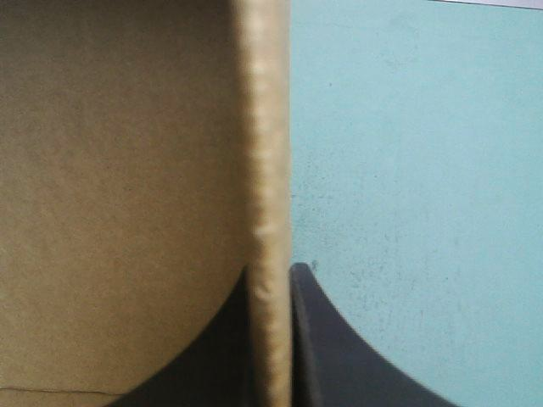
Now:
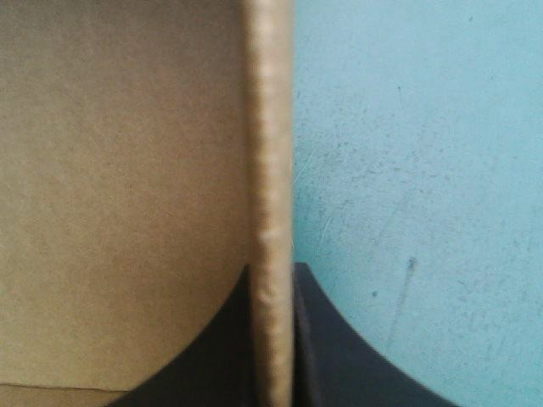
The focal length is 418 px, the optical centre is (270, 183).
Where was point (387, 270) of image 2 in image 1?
hidden
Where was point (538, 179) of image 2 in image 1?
[392, 189]
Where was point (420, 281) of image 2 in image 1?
[322, 277]
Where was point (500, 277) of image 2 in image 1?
[379, 264]
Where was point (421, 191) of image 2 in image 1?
[313, 209]
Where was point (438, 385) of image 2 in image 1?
hidden
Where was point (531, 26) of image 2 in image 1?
[370, 86]
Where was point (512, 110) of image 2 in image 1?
[366, 144]
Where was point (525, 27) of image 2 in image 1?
[366, 87]
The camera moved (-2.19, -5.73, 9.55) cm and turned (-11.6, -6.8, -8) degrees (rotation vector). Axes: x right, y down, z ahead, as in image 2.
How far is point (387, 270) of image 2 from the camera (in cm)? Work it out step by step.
Same point in image 1: hidden, so can't triangulate
Depth by eye ≈ 33.0 cm
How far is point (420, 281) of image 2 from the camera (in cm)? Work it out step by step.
Same point in image 1: (322, 277)
Lens distortion: small
Corrected for the turn = (322, 277) rotated by (11.6, 6.8, 8) degrees = (364, 202)
Shift in y = 202 − 281 = -79 px
Pixels from centre = 202 − 183 = 19 px
Depth = (focal length × move down − pixels from centre × move ahead) / shift = (418 × (-5.73) − 19 × 9.55) / (-79) = (-2395.14 − 181.45) / (-79) = -2576.59 / (-79) = 32.6 cm
